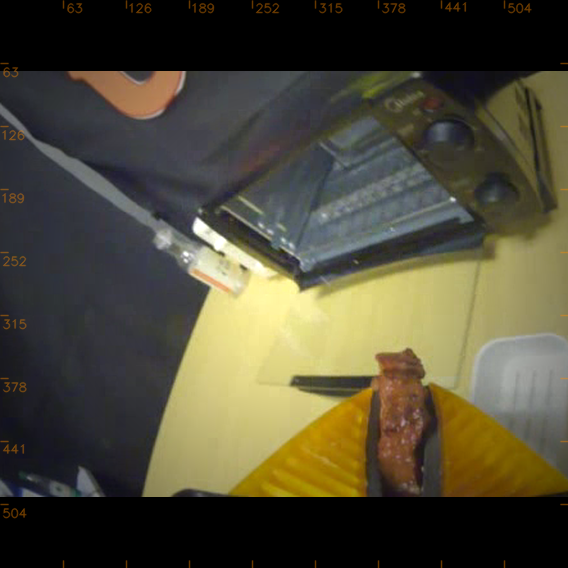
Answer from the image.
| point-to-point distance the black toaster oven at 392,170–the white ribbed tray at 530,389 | 13 inches |
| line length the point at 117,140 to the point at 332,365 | 30 inches |
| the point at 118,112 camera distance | 31 inches |
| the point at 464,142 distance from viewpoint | 9 inches |
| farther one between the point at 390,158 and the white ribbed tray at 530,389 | the point at 390,158 |
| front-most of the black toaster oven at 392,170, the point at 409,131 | the point at 409,131 |
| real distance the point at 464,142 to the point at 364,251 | 8 inches |
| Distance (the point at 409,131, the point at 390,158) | 9 inches |
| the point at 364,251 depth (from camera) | 17 inches |
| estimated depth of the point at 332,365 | 17 inches |
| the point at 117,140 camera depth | 34 inches |
